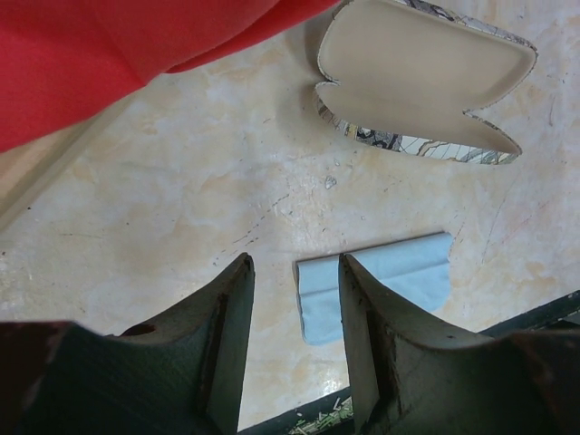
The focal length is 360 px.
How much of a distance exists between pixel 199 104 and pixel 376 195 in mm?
141

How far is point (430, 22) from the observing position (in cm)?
20.6

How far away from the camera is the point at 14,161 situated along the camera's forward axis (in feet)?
0.467

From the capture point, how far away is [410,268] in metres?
0.285

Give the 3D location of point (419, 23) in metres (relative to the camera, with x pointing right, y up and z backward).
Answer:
(0.073, 0.115, -0.206)

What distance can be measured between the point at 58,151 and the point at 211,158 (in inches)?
3.36

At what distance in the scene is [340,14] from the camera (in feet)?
0.644

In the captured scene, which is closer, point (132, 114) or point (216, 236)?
point (132, 114)

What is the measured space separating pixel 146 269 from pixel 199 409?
160 millimetres

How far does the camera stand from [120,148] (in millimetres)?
202

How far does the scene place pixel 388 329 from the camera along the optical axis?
74 mm

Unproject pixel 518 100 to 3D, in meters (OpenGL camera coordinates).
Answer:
(0.197, 0.104, -0.308)

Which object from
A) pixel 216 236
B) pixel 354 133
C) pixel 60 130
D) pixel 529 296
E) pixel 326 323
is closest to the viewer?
pixel 60 130

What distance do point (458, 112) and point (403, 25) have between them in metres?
0.104

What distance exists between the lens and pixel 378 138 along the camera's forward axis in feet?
0.660

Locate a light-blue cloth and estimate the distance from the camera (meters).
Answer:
[410, 269], 0.285 meters

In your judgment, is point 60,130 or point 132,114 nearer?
point 60,130

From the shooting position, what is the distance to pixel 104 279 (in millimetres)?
209
